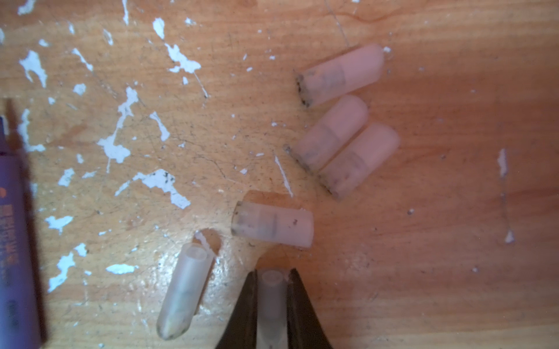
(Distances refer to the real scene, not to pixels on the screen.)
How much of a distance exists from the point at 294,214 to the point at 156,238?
0.072 m

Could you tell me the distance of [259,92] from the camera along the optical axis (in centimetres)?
9.8

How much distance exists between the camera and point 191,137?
0.099 metres

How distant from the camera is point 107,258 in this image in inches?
4.01

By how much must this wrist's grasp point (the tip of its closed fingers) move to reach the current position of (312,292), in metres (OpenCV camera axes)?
(0.021, 0.007, 0.003)

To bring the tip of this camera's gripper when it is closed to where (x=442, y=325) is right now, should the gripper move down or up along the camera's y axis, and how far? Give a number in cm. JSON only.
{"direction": "down", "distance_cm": 2.0}

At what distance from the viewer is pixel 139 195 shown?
0.101m

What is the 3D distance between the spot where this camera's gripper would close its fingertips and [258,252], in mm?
13

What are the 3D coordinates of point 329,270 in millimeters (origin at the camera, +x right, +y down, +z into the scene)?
(28, 47, 97)

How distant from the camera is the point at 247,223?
8.6 cm

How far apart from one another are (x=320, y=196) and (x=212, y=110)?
2.64 inches

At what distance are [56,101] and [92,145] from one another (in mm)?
29

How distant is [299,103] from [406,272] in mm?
93

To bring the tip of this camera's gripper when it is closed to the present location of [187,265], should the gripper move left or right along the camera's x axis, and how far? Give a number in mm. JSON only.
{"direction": "left", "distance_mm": 38}

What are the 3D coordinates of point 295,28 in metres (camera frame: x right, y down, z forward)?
(0.011, -0.065, 0.097)

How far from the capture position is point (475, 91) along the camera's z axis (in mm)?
93

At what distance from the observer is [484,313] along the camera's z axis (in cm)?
9.3

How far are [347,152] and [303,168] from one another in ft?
0.073

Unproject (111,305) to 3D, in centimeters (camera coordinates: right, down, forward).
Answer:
(-8.5, 6.7, 10.2)

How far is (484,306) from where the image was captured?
93 mm

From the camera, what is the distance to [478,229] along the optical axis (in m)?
0.093

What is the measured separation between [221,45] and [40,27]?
0.319ft
